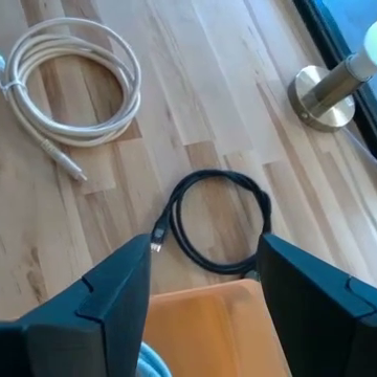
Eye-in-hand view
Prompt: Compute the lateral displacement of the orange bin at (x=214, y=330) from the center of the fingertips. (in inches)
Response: 1.0 in to the right.

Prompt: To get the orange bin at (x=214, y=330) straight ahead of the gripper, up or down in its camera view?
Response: Down.

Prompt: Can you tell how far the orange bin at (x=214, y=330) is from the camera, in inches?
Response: 13.1 in.

